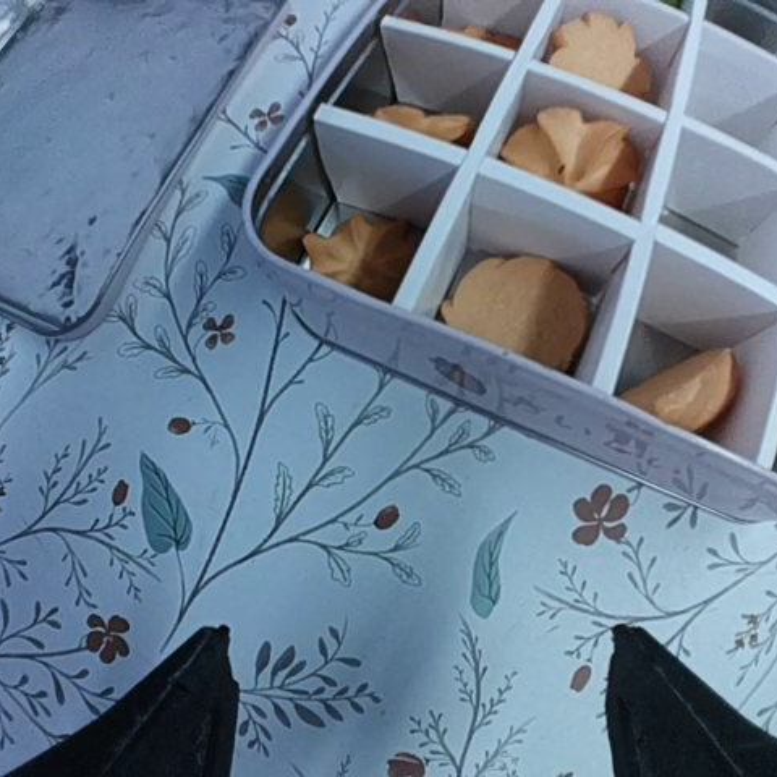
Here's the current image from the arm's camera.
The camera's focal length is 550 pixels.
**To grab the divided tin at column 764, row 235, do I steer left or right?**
right

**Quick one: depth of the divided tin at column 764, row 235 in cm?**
14.5

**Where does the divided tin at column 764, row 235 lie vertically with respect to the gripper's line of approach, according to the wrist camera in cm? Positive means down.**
-6.6

